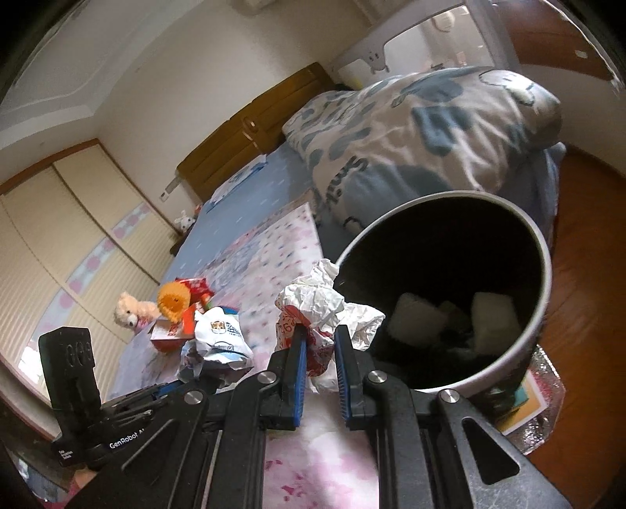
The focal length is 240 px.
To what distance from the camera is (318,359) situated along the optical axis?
11.9 cm

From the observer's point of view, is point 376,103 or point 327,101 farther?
point 327,101

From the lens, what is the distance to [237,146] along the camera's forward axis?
2048 millimetres

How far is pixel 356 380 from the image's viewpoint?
0.075m

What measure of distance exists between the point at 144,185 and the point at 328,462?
9.964 feet

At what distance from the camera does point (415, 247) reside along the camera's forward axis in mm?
263

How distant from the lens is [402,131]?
0.381 meters

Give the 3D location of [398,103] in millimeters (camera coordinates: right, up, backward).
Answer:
(185, 385, -442)

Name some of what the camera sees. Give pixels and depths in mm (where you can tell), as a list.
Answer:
- crumpled white-and-red paper (325, 309): 119 mm
- trash bin (544, 251)
- small teddy (129, 309): 640 mm

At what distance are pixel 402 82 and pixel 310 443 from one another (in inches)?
34.59

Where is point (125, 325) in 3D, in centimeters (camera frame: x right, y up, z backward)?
(-68.8, -20.3, -63.5)

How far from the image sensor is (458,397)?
61mm

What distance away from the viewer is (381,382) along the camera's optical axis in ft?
0.239

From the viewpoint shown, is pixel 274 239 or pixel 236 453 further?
pixel 274 239

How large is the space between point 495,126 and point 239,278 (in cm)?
51.4

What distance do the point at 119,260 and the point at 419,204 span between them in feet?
7.688

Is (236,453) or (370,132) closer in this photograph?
(236,453)

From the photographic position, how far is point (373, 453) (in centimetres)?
13.6
